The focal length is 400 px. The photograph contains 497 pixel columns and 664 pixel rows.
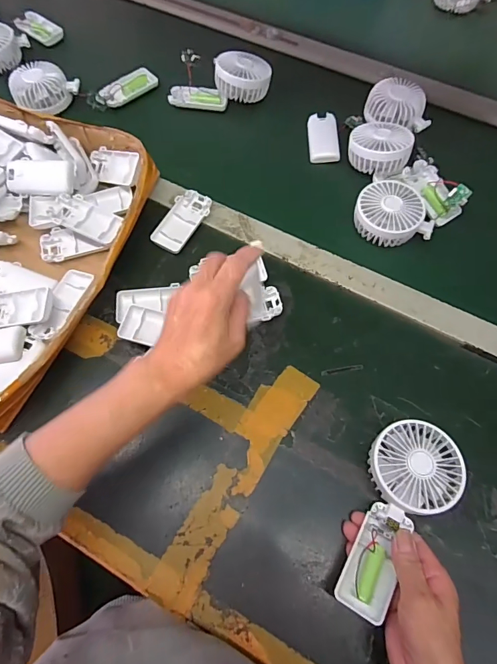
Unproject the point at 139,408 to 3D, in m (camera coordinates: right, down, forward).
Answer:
(-0.086, 0.061, 0.319)

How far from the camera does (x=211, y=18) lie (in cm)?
72.2

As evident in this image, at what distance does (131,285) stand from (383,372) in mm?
333

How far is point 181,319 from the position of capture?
334 millimetres

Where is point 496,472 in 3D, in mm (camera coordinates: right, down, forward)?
(268, 151, 431)

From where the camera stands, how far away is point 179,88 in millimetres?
661

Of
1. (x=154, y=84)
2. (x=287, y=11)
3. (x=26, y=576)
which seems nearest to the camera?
(x=26, y=576)

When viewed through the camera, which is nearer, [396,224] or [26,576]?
[26,576]

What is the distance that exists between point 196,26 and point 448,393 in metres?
0.733

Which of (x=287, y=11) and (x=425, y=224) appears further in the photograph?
(x=287, y=11)

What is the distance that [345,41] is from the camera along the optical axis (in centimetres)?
102.5

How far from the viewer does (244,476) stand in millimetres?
425

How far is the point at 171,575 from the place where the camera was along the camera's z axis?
1.262 feet

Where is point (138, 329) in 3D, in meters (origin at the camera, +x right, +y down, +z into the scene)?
(-0.128, -0.003, 0.470)

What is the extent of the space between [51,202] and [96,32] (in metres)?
0.438

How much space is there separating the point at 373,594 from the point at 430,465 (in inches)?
5.00

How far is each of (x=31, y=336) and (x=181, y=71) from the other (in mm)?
499

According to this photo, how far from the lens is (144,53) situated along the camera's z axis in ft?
2.275

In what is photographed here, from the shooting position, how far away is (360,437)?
440 millimetres

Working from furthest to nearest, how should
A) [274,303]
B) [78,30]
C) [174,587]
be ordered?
[78,30], [274,303], [174,587]

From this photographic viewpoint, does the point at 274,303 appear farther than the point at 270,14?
No

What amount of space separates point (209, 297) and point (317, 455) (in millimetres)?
221

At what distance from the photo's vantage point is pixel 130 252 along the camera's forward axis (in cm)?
53.4
